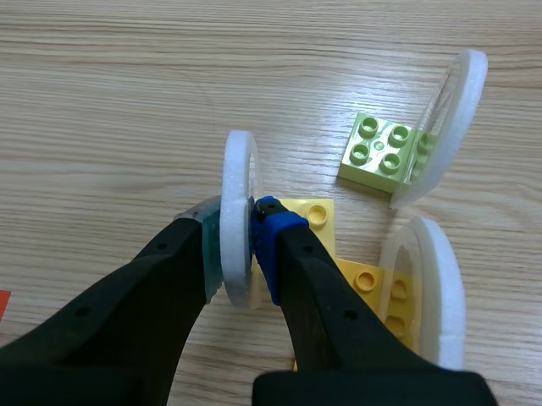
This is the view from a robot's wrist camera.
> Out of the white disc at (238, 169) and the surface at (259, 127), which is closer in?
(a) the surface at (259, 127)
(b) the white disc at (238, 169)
(b)
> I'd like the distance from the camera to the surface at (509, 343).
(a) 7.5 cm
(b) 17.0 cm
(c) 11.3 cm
(b)
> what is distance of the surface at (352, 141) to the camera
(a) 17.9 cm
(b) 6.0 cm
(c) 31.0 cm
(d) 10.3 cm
(a)
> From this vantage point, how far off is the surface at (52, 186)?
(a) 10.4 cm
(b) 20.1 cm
(b)
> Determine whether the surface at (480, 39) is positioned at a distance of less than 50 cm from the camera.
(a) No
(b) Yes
(b)
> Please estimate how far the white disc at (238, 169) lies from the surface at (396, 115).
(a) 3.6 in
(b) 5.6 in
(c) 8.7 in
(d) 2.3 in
(b)
